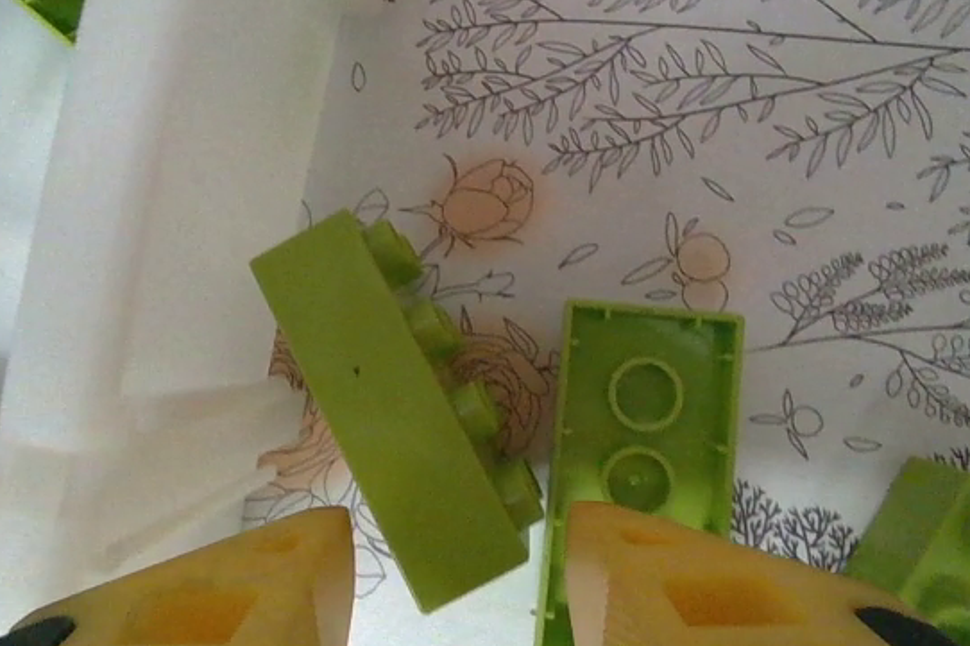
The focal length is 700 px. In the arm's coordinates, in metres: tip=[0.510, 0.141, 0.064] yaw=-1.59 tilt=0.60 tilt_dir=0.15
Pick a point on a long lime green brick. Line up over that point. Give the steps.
Long lime green brick: pixel (455, 505)
Spot straight below the gripper: (469, 517)
Gap right in the image ≈ -0.003 m
Gap up in the image ≈ 0.002 m
Image right, in the arm's axes = (cos(yaw), sin(yaw)) = (cos(-1.59), sin(-1.59)) = (-0.019, -1.000)
Image up, in the arm's axes = (-sin(yaw), cos(yaw)) = (1.000, -0.019)
Move = gap right × image right + gap up × image up = -0.003 × (-0.019, -1.000) + 0.002 × (1.000, -0.019) = (0.002, 0.003) m
Goal = tip + move = (0.510, 0.141) + (0.002, 0.003) = (0.512, 0.144) m
Distance to move = √(0.002² + 0.003²) = 0.004 m
Lined up before the move (within 0.02 m)? 0.004 < 0.02, so yes
